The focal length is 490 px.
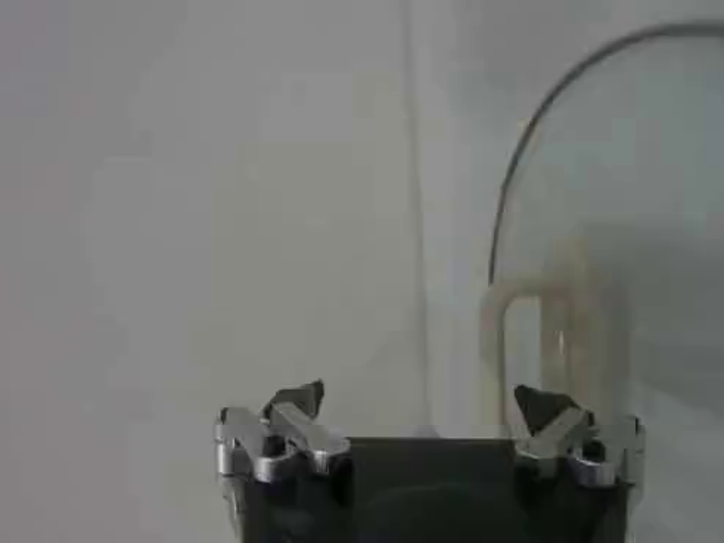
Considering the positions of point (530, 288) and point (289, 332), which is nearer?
point (530, 288)

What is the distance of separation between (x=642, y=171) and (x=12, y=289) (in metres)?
0.58

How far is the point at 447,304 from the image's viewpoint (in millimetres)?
502

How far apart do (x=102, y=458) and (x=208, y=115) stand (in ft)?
1.28

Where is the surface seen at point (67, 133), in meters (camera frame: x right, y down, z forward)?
(-0.297, -0.140, 0.511)

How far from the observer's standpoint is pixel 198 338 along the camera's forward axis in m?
0.55

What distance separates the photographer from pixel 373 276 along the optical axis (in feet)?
1.88

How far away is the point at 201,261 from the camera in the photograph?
54.4 centimetres

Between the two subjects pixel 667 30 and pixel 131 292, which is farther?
pixel 131 292

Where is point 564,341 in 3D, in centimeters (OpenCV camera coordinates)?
(11.9, 4.1, 27.8)

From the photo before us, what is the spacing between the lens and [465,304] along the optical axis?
17.88 inches

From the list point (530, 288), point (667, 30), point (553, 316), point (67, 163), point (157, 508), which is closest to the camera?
point (667, 30)

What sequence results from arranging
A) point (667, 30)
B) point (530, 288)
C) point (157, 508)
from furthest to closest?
point (157, 508) > point (530, 288) > point (667, 30)

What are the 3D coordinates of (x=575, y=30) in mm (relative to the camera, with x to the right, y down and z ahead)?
(112, -126, 246)

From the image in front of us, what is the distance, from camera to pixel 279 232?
55.3 cm

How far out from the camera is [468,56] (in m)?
0.39

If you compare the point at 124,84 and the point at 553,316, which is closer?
the point at 553,316

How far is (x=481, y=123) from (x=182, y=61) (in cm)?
33.2

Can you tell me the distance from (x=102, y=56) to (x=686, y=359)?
0.57 m

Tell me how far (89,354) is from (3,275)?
0.11 metres

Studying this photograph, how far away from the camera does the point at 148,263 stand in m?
0.54

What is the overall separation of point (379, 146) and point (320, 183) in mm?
80

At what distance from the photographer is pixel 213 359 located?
558 millimetres
